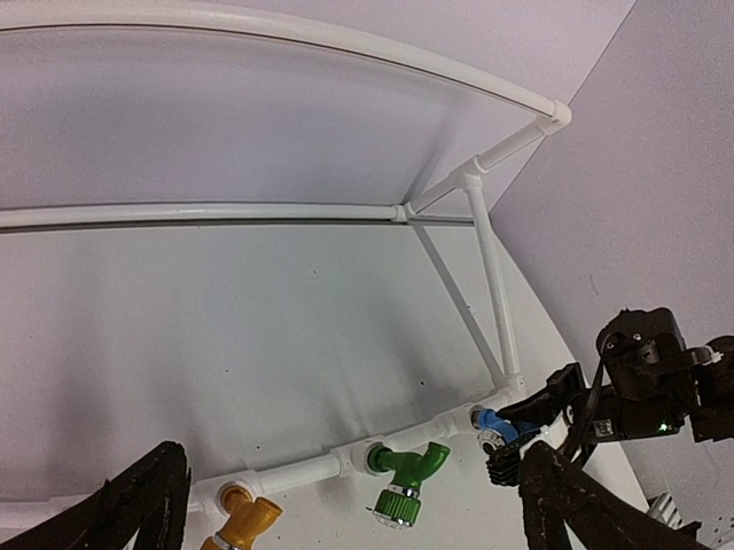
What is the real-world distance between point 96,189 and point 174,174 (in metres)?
0.12

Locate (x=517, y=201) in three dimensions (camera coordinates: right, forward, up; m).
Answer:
(0.368, 0.835, 0.153)

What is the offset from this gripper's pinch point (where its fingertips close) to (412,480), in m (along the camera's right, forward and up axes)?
(0.047, 0.208, -0.132)

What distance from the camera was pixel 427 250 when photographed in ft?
2.35

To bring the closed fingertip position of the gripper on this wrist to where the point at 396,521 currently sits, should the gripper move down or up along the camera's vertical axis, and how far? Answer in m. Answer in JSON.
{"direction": "down", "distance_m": 0.163}

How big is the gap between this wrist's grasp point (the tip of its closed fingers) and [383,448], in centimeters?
30.0

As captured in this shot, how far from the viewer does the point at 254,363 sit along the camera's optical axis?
449 millimetres

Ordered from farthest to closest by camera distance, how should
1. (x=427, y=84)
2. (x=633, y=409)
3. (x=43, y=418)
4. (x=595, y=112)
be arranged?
(x=595, y=112) > (x=427, y=84) > (x=43, y=418) > (x=633, y=409)

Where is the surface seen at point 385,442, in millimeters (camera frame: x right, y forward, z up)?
(33, 412, -199)

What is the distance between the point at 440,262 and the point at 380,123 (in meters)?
0.28

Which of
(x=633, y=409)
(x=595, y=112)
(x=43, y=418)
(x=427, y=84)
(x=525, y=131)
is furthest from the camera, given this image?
(x=595, y=112)

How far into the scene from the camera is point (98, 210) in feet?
1.60

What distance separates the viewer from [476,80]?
35.6 centimetres

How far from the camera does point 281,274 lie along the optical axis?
1.816ft

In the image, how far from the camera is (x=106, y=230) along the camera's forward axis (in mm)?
481

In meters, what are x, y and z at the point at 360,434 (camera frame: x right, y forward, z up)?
(0.004, 0.438, -0.199)

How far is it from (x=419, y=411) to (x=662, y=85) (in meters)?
0.70

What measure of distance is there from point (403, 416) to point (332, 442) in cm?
10.5

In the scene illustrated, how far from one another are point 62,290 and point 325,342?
35.7cm

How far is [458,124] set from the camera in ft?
2.12

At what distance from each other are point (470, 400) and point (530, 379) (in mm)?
145

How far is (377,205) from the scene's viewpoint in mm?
745

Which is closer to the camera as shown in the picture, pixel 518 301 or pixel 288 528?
pixel 288 528

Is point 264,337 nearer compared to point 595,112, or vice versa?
point 264,337

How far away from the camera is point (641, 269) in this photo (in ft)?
1.92

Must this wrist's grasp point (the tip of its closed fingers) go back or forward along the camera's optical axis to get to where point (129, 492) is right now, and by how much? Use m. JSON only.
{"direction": "back", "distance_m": 0.029}

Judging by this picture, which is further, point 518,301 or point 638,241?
point 518,301
